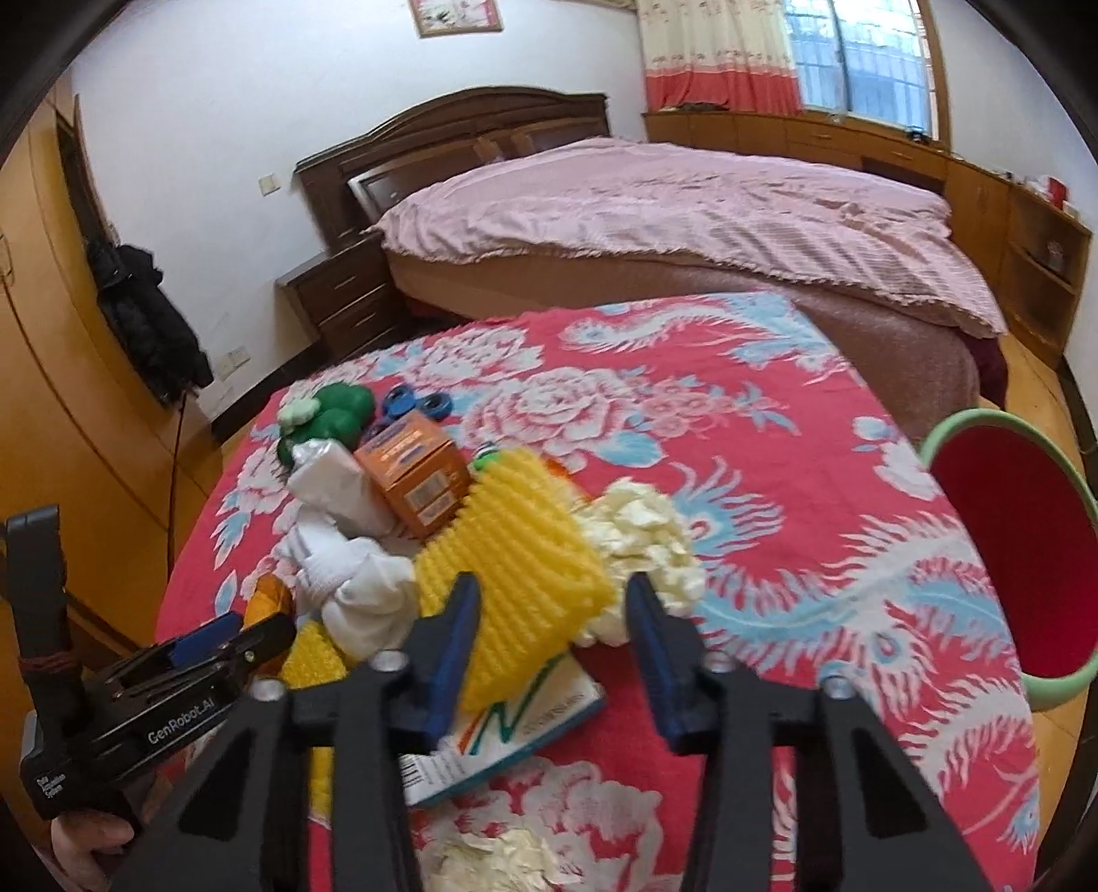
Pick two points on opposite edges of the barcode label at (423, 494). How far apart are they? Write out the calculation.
True size ≈ 2.4 cm
Endpoints: (410, 505), (447, 477)
Size in pixels = √((447 - 410)² + (505 - 477)²) = 46 px
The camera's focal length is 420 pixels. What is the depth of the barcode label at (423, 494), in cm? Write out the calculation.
Distance from the camera = focal length × true size / size in pixels = 420 × 2.4 / 46 = 21.9 cm
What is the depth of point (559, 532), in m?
0.123
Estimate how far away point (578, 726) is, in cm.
14.3
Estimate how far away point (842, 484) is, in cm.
18.8
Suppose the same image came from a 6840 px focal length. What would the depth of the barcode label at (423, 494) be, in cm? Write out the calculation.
Distance from the camera = focal length × true size / size in pixels = 6840 × 2.4 / 46 = 356.9 cm
